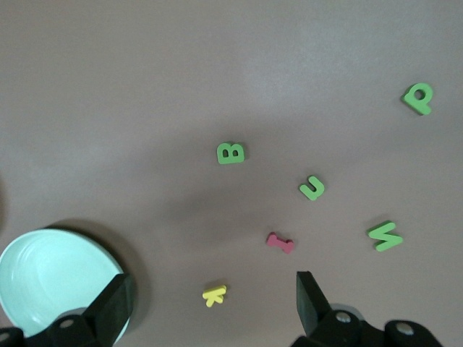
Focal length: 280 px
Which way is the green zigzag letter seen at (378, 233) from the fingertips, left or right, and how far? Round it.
It's 19 centimetres to the right.

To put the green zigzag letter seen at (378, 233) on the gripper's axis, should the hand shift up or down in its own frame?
You'd move down.

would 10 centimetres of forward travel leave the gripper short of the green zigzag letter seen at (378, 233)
Yes.

